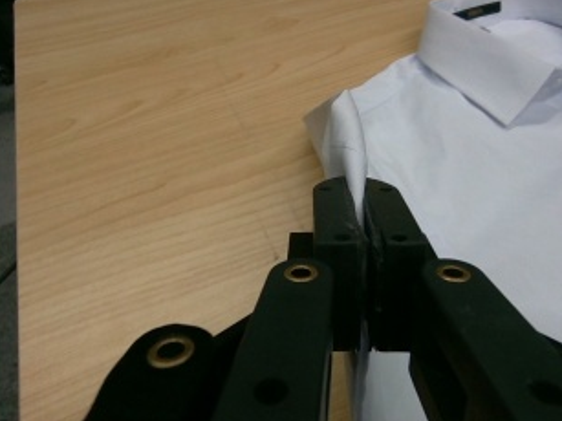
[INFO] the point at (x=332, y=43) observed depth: 14.1 in
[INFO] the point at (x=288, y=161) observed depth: 10.6 in
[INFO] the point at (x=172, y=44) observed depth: 14.5 in
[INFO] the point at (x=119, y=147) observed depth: 11.4 in
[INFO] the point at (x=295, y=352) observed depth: 2.2 in
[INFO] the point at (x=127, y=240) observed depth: 9.4 in
